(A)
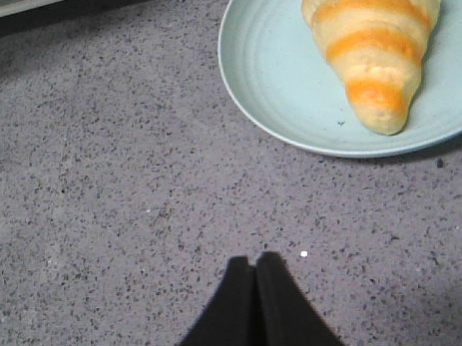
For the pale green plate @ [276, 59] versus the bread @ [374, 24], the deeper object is the pale green plate.
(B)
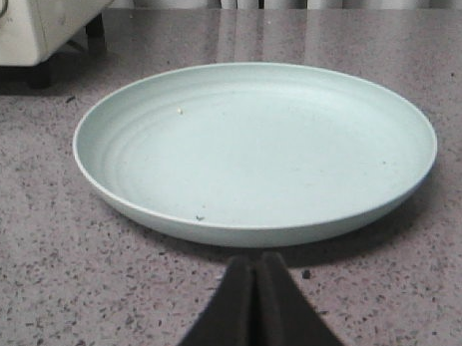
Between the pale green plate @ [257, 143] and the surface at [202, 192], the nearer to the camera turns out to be the surface at [202, 192].
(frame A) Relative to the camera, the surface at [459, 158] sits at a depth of 26.1 centimetres.
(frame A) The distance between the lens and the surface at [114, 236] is 31.7 centimetres.
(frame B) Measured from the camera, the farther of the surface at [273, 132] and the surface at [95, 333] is the surface at [273, 132].
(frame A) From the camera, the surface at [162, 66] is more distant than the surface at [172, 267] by 8.2 centimetres.
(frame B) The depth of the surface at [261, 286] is 9.6 centimetres.
